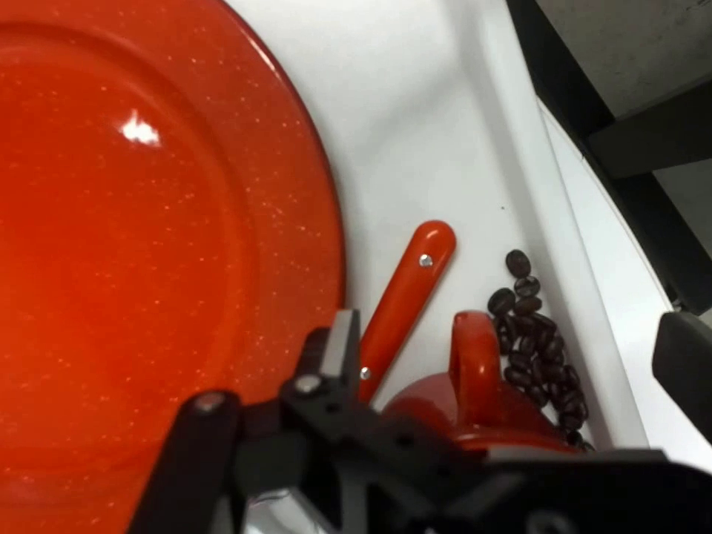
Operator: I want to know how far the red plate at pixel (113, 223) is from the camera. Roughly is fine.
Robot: approximately 23 cm
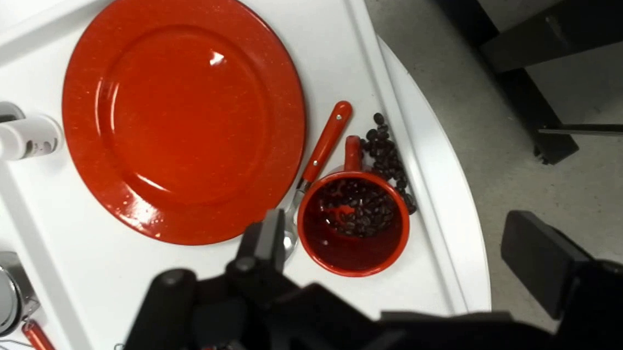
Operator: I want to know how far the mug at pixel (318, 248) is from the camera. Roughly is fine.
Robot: approximately 34 cm
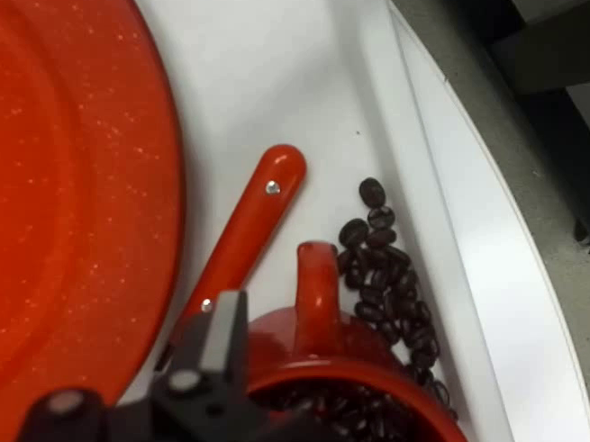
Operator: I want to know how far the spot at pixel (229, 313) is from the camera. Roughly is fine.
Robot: approximately 14 cm
